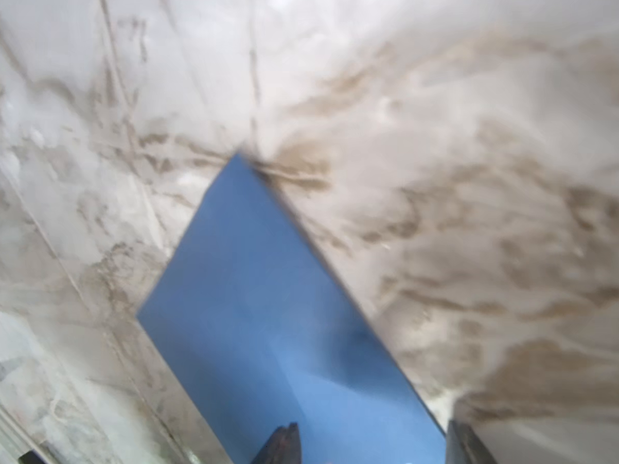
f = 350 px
What distance is the spot at column 72, row 145 from the camera at in inches?
6.4
Checking: how far is the spot at column 374, row 155 from my camera right now in inches?
3.2
I'd like to know which is nearer the camera: the spot at column 184, row 13 or the spot at column 23, row 403.
spot at column 184, row 13
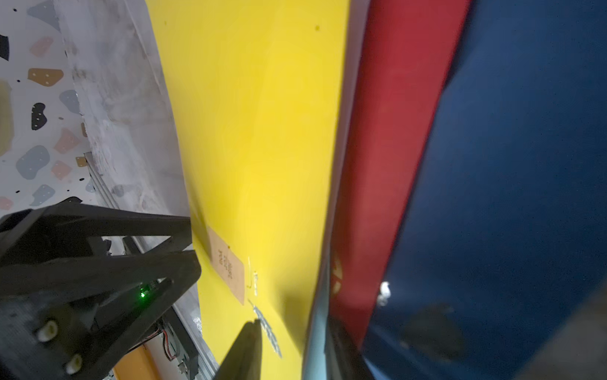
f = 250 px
What distance is the spot at column 288, row 369 from the camera at in inches?
4.2
Checking: how far is the spot at column 305, row 297 from my camera right now in inches?
3.4
I'd like to know which is nearer the camera: the spot at column 204, row 344 or the spot at column 460, row 156.
spot at column 460, row 156
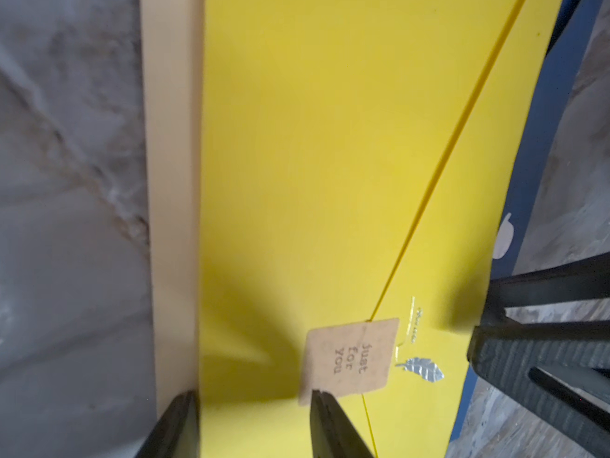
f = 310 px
What distance is the spot at column 299, row 220 from the camera at in inches?
3.4
Checking: how far is the spot at column 510, row 413 from my camera right now in inches?
8.9
I'd like to know which is nearer the camera: the spot at column 399, row 94 or the spot at column 378, row 450.
spot at column 399, row 94
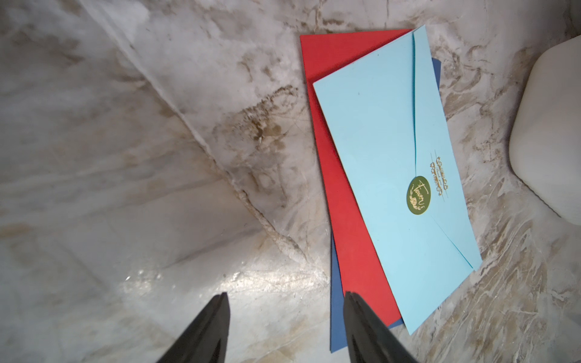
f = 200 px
What distance is the spot at column 131, row 195 from the camera at in inches?
4.1
Checking: how far is the spot at column 247, row 195 from my camera right now in inches?
5.0
I'd like to know which is nearer the camera: the spot at column 165, row 299 or the spot at column 500, row 248.
spot at column 165, row 299
